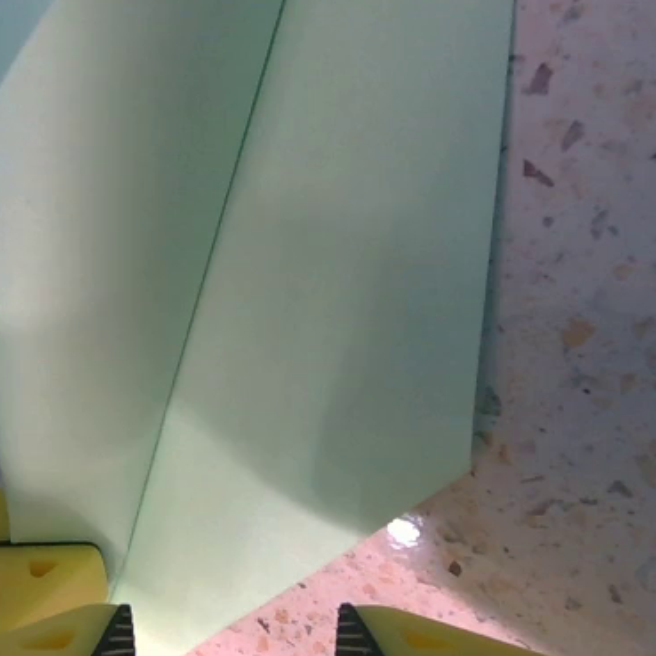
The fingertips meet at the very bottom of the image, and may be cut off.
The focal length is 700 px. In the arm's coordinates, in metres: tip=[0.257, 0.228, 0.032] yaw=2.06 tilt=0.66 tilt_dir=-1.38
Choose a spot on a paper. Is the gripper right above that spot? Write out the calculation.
Paper: at (319, 404)
Spot straight below the gripper: (329, 557)
Gap right in the image ~ -0.003 m
Gap up in the image ~ 0.026 m
Image right, in the arm's axes = (cos(yaw), sin(yaw)) = (cos(2.06), sin(2.06)) = (-0.470, 0.883)
Image up, in the arm's axes = (-sin(yaw), cos(yaw)) = (-0.883, -0.470)
Move = gap right * image right + gap up * image up = -0.003 * (-0.470, 0.883) + 0.026 * (-0.883, -0.470) = (-0.022, -0.015) m
Target = tip + move = (0.257, 0.228) + (-0.022, -0.015) = (0.235, 0.213) m
Distance to move = sqrt((-0.022)**2 + (-0.015)**2) = 0.027 m
Lined up (within 0.02 m)? 0.027 >= 0.02, so no
